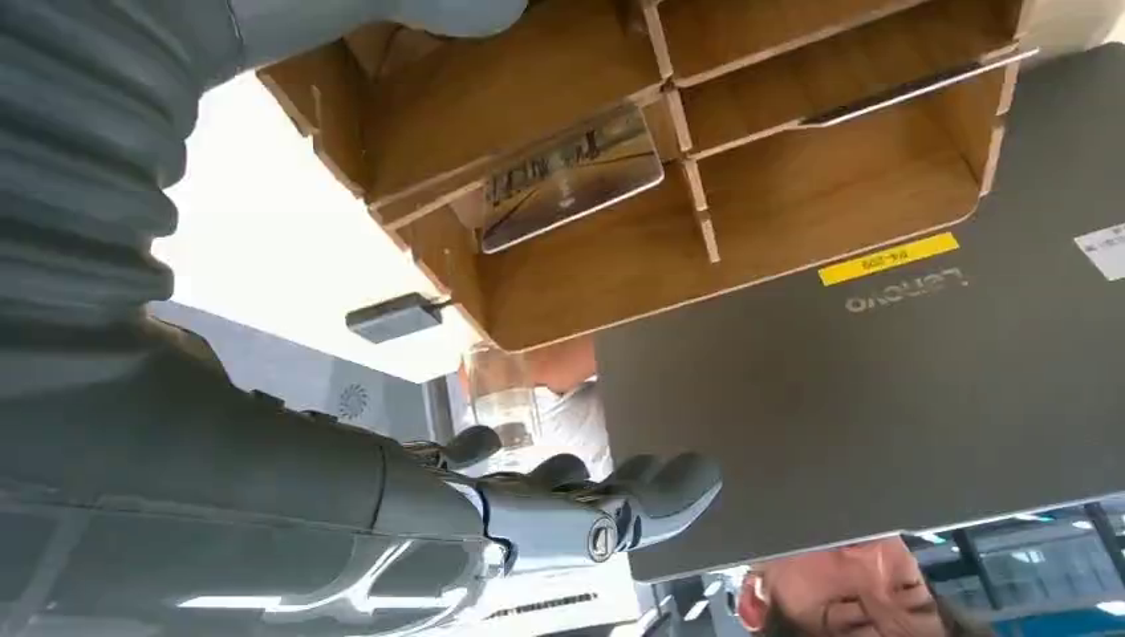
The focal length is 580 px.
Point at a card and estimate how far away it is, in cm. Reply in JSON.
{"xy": [571, 179], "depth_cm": 16.9}
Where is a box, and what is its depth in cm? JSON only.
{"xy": [796, 226], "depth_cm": 22.4}
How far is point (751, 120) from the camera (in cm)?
18.4
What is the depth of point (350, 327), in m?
0.50
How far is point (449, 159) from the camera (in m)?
0.19
